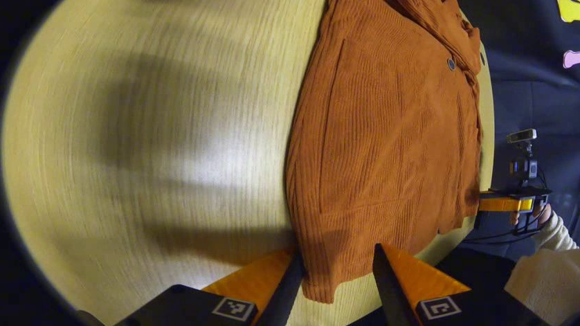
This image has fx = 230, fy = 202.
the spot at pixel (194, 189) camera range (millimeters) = 113
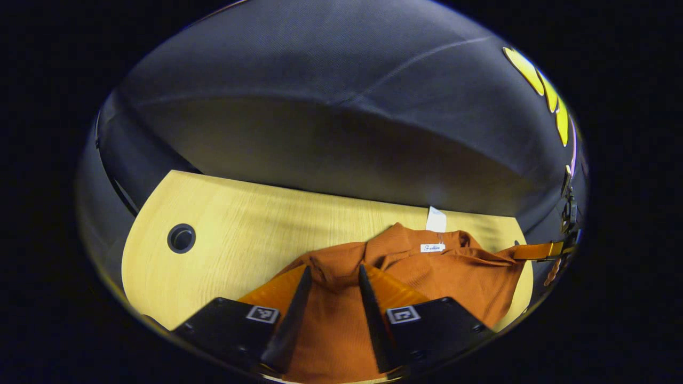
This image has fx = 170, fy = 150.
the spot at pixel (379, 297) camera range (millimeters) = 83
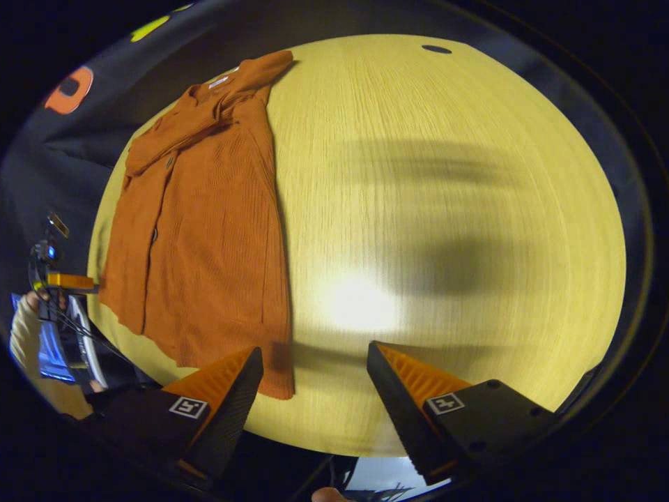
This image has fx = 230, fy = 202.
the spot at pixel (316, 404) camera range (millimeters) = 156
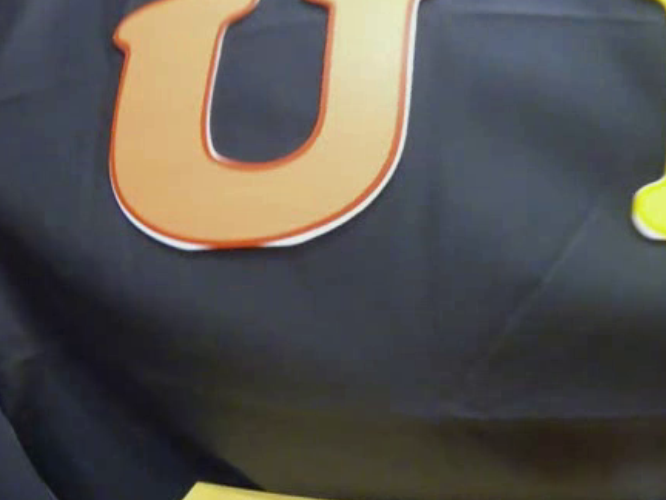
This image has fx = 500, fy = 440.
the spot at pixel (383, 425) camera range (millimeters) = 346
